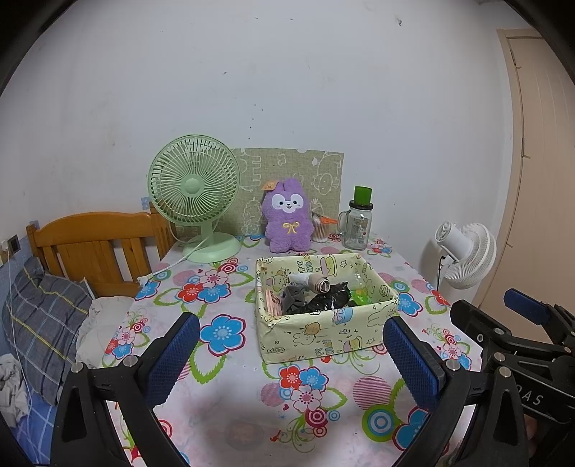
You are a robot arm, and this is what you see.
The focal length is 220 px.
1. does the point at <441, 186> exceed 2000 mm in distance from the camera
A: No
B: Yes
A
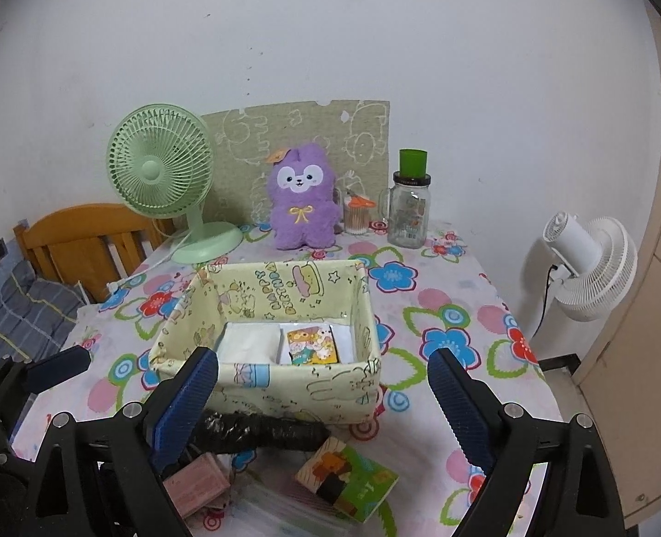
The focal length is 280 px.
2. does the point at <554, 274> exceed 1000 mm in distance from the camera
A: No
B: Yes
A
